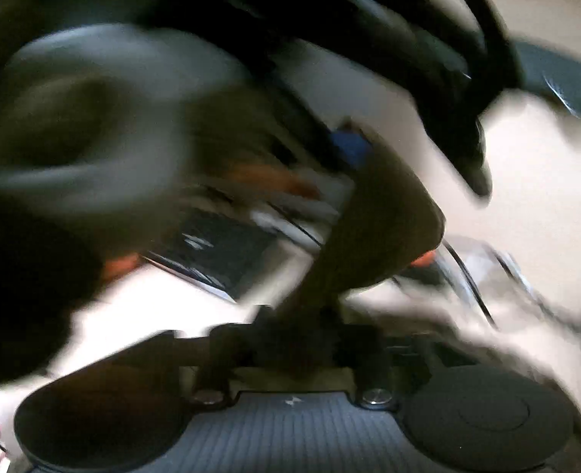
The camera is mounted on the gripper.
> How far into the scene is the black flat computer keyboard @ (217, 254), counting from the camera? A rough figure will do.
374 mm.
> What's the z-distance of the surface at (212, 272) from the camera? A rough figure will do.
347 mm.
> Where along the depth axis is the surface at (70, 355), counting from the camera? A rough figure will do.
220 mm.
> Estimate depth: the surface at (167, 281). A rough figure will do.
362 mm.
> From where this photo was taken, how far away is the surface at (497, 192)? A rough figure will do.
317 mm.
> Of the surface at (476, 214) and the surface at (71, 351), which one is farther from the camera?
The surface at (476, 214).
